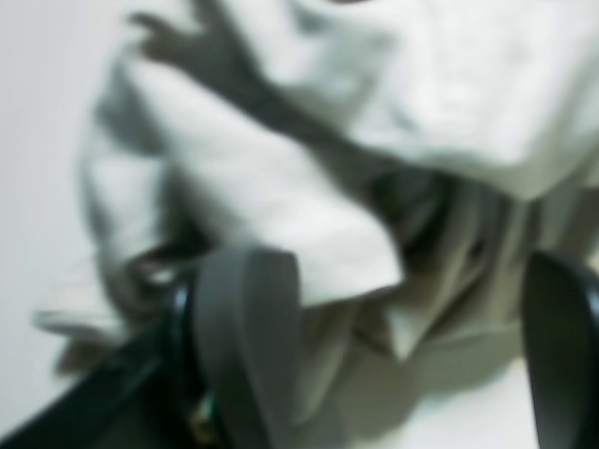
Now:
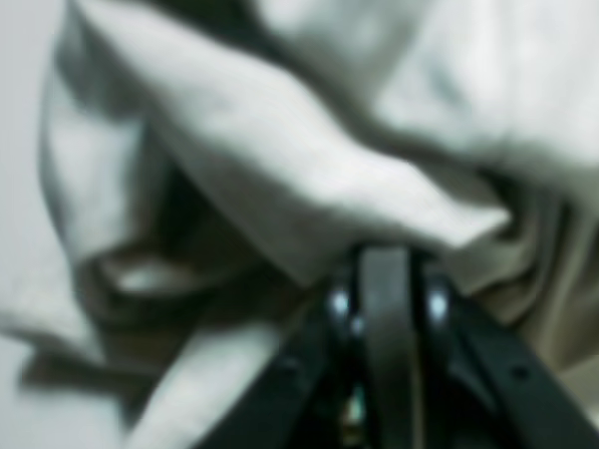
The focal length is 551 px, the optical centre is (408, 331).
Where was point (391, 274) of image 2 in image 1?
moved
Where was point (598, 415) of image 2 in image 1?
hidden
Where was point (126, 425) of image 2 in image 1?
hidden
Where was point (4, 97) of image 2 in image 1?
[31, 129]
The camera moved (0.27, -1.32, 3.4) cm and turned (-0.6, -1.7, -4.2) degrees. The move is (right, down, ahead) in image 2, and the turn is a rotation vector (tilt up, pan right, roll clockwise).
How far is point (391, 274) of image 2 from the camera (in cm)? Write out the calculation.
Match in image 1: it moved, so can't triangulate
Estimated depth ~ 9.3 cm
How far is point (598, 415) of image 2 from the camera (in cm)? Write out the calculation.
Match in image 1: hidden, so can't triangulate
Estimated depth ~ 13.7 cm
